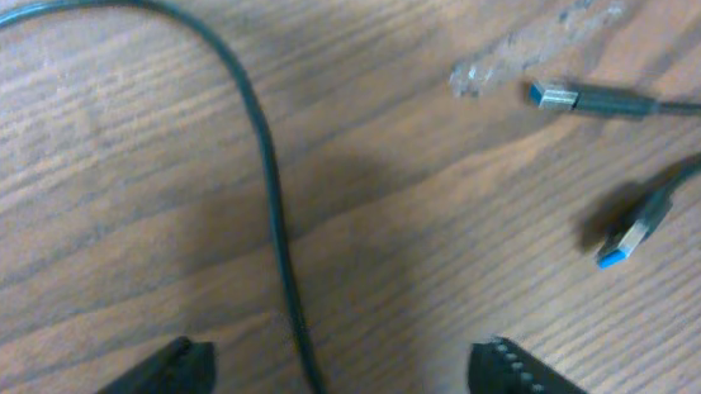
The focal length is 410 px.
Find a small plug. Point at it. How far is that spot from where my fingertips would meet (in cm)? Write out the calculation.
Where the fingertips would meet: at (339, 362), depth ≈ 9.5 cm
Small plug: at (640, 221), depth ≈ 13.4 cm
Forward = object depth - fingertip depth = 13.4 - 9.5 = 3.9 cm
Right of the fingertips ≈ 9.9 cm
Down from the fingertips ≈ -3.2 cm
Total distance = sqrt(forward^2 + right^2 + down^2) = sqrt(3.9^2 + 9.9^2 + (-3.2)^2) = 11.1 cm
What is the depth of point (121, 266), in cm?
13.9
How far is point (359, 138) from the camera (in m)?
0.15
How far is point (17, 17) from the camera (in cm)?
16.5
